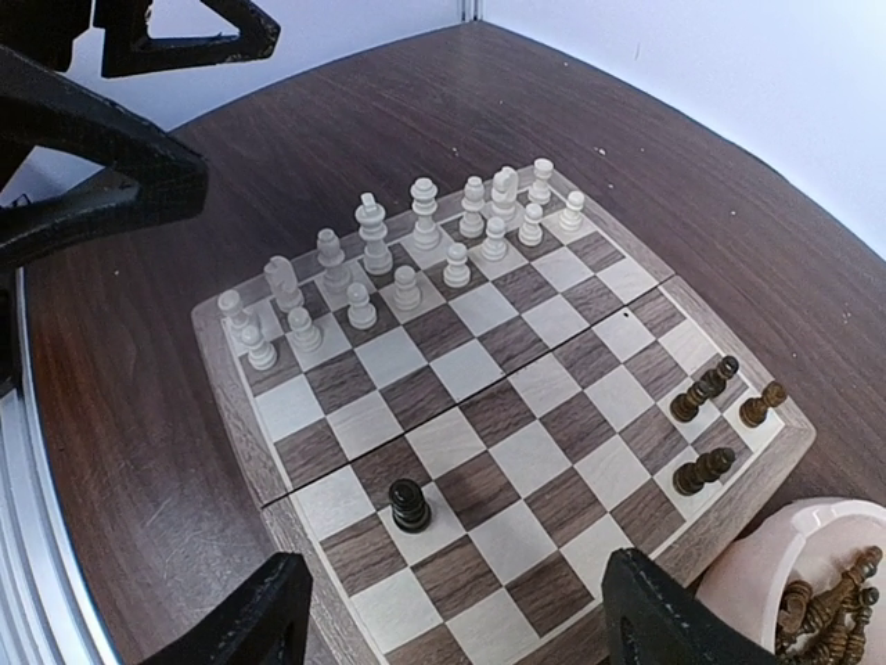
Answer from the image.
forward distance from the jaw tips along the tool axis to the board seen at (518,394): 14.4 cm.
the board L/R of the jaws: Right.
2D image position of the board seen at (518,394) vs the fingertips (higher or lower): Higher.
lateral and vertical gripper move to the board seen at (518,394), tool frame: Right: 3.3 cm; down: 4.0 cm.
